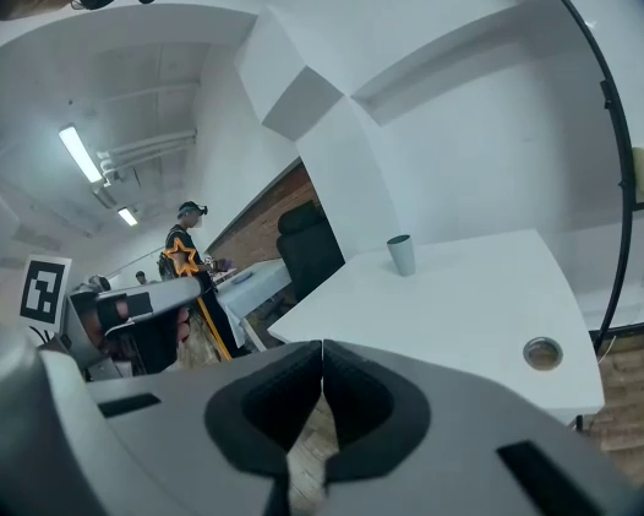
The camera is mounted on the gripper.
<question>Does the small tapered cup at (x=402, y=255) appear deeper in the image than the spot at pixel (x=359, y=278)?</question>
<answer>No.</answer>
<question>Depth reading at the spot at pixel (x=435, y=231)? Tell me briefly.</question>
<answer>About 82.7 centimetres.</answer>
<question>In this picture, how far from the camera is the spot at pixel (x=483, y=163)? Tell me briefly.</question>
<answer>That's 55.2 centimetres.</answer>
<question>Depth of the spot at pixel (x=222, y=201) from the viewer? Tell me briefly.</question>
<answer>Looks like 216.5 centimetres.</answer>
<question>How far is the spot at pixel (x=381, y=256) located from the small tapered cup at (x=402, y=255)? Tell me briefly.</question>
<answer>roughly 27.2 centimetres</answer>
